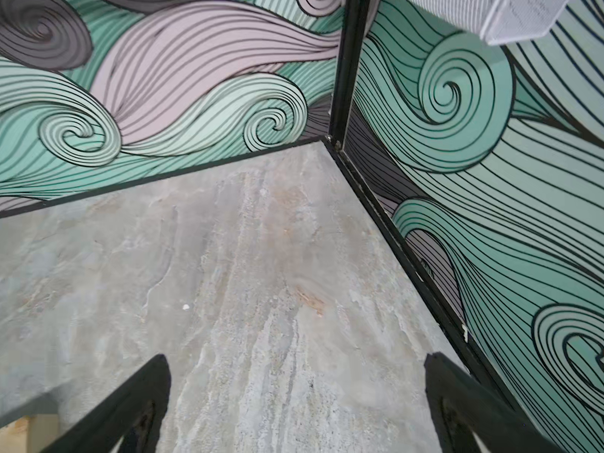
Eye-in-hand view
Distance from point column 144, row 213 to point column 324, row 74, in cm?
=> 42.4
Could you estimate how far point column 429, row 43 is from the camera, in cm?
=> 32.8
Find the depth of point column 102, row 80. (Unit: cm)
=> 38.4
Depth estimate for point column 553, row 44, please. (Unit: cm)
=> 22.1
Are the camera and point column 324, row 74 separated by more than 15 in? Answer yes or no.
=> Yes.
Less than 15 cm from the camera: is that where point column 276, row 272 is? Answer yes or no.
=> No.
